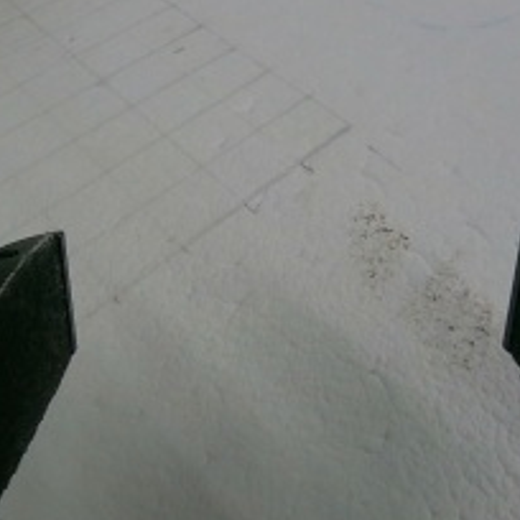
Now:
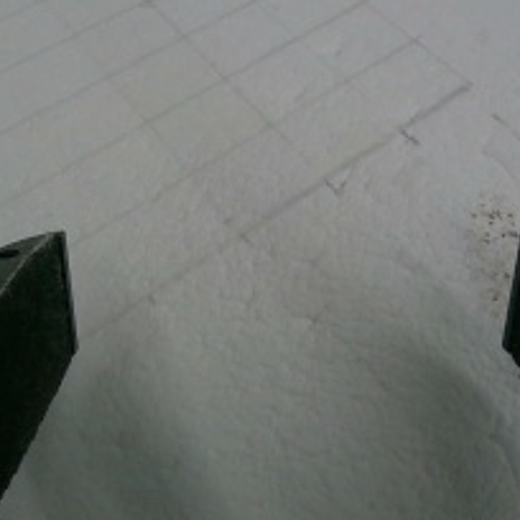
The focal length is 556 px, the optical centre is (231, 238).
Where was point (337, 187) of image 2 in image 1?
[253, 207]
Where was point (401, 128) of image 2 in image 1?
[300, 161]
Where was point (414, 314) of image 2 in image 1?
[313, 292]
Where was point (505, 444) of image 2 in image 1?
[382, 376]
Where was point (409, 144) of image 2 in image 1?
[306, 172]
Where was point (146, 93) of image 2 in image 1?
[104, 150]
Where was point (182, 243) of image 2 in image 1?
[137, 257]
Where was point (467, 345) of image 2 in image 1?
[353, 310]
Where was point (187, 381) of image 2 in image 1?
[146, 355]
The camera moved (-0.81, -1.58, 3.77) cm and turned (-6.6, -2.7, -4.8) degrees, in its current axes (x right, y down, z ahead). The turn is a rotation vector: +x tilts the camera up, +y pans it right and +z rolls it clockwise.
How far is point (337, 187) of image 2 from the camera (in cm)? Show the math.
Match in image 1: (253, 207)
Lens distortion: small
With the camera's turn undone = (253, 207) rotated by (6.6, 2.7, 4.8) degrees = (285, 145)
Shift in x = 285 - 337 = -52 px
Pixels from centre = 285 - 231 = 54 px
Depth = (focal length × move right - pixels from centre × move ahead) / shift = (556 × (-0.81) - 54 × 3.77) / (-52) = (-450.36 - 203.58) / (-52) = -653.94 / (-52) = 12.6 cm
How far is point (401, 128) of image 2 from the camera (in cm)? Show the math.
Match in image 1: (300, 161)
Lens distortion: small
With the camera's turn undone = (300, 161) rotated by (6.6, 2.7, 4.8) degrees = (338, 101)
Shift in x = 338 - 401 = -63 px
Pixels from centre = 338 - 231 = 107 px
Depth = (focal length × move right - pixels from centre × move ahead) / shift = (556 × (-0.81) - 107 × 3.77) / (-63) = (-450.36 - 403.39) / (-63) = -853.75 / (-63) = 13.6 cm
